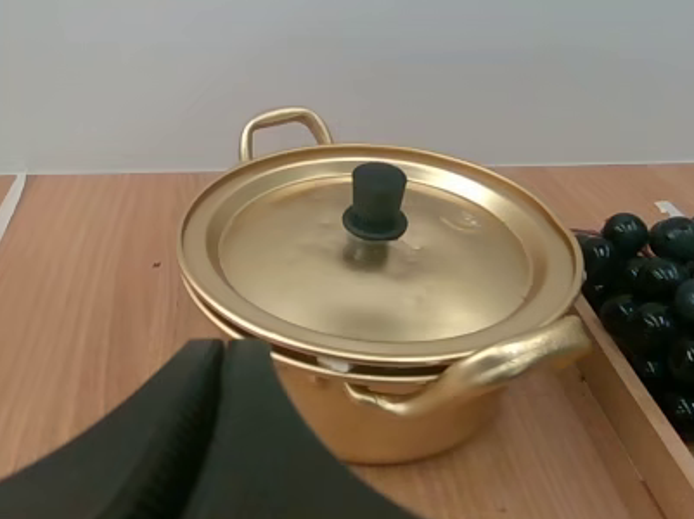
**Question:** distance the point at [549, 229] and the knob at pixel [374, 205]
Tell me briefly.
**Answer:** About 8.4 centimeters apart.

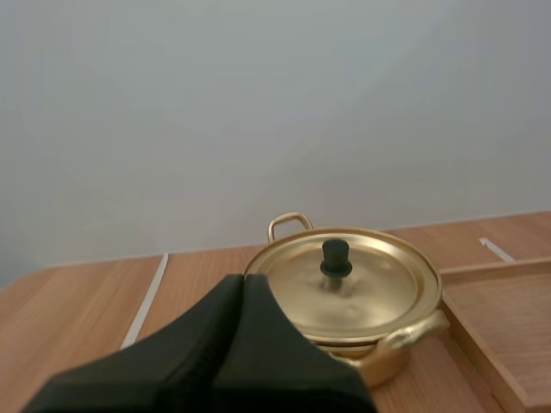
**Question:** distance the point at [170, 32] and the pot at pixel [344, 288]
Tell me briefly.
**Answer:** About 34.5 centimeters apart.

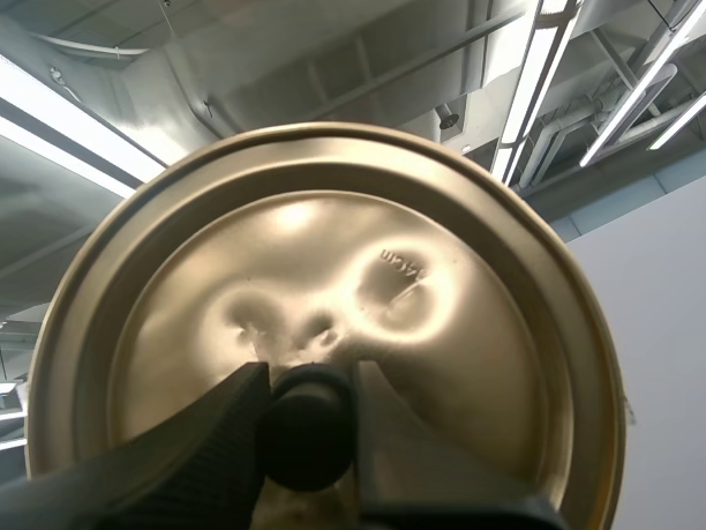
**Question:** distance the point at [5, 105] and the point at [662, 169]
Tell me briefly.
**Answer:** About 516.5 centimeters apart.

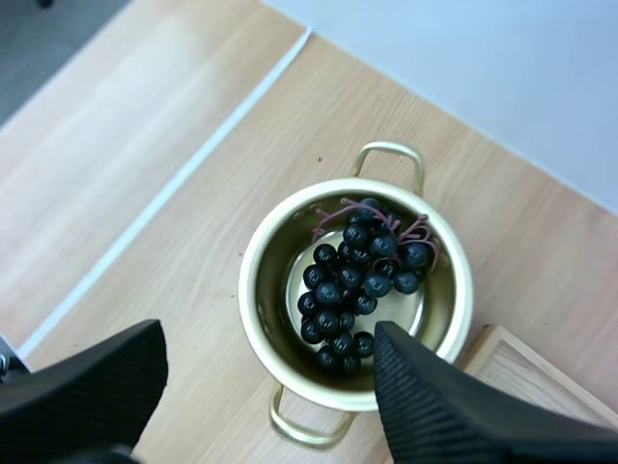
**Question:** distance the point at [303, 348] and the grapes at pixel [352, 284]
Tell me briefly.
**Answer:** About 6.7 centimeters apart.

